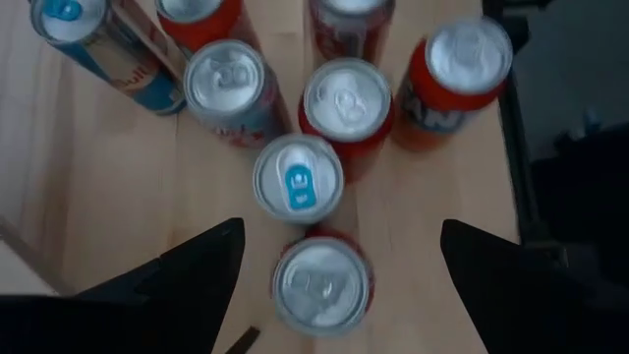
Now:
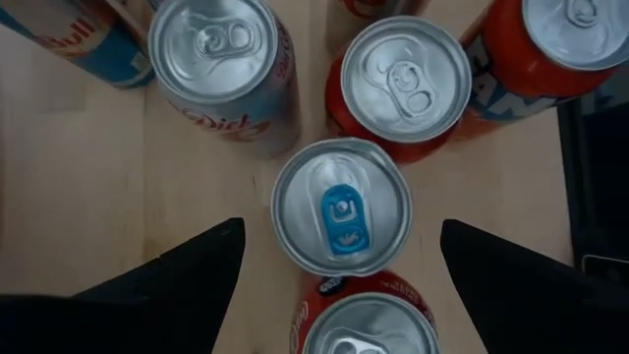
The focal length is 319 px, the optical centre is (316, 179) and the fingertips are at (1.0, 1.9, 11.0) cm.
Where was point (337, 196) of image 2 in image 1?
[295, 171]
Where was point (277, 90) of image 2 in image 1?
[264, 109]
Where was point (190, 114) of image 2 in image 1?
[207, 125]
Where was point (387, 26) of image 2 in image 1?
[333, 65]
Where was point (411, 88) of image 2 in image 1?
[349, 105]
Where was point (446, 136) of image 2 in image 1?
[380, 138]
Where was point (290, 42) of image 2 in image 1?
[274, 78]
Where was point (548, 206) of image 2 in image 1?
[498, 203]
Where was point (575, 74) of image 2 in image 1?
[466, 95]
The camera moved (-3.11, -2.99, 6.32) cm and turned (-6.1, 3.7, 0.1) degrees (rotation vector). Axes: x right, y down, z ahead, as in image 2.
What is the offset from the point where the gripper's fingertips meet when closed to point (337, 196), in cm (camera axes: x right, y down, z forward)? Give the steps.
Same point in image 1: (295, 171)
Lens distortion: small
Without the rotation = (295, 171) rotated by (6.1, -3.7, -0.1) degrees = (274, 137)
Shift in x = 274 − 337 = -63 px
Pixels from centre = 274 − 316 = -42 px
Depth = (focal length × move right − pixels from centre × move ahead) / shift = (319 × (-3.11) − (-42) × 6.32) / (-63) = (-992.09 − (-265.44)) / (-63) = -726.65 / (-63) = 11.5 cm
Right of the camera = (x − centre x) × depth / focal length = (337 − 316) × 11.5 / 319 = 0.8 cm
Down from the camera = (y − centre y) × depth / focal length = (196 − 179) × 11.5 / 319 = 0.6 cm
Offset = (right, down, depth) − fingertips = (0.8, 0.6, 11.5) − (1.0, 1.9, 11.0) = (-0.2, -1.3, 0.5) cm
Would closing now pinch that exact spot? maybe
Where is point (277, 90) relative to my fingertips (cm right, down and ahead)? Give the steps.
Same point in image 1: (264, 109)
Lens distortion: small
Without the rotation = (264, 109) rotated by (6.1, -3.7, -0.1) degrees = (241, 71)
Shift in x = 241 − 277 = -36 px
Pixels from centre = 241 − 316 = -75 px
Depth = (focal length × move right − pixels from centre × move ahead) / shift = (319 × (-3.11) − (-75) × 6.32) / (-36) = (-992.09 − (-474)) / (-36) = -518.09 / (-36) = 14.4 cm
Right of the camera = (x − centre x) × depth / focal length = (277 − 316) × 14.4 / 319 = -1.8 cm
Down from the camera = (y − centre y) × depth / focal length = (90 − 179) × 14.4 / 319 = -4.0 cm
Offset = (right, down, depth) − fingertips = (-1.8, -4.0, 14.4) − (1.0, 1.9, 11.0) = (-2.8, -5.9, 3.4) cm
Would closing now pinch that exact spot? no
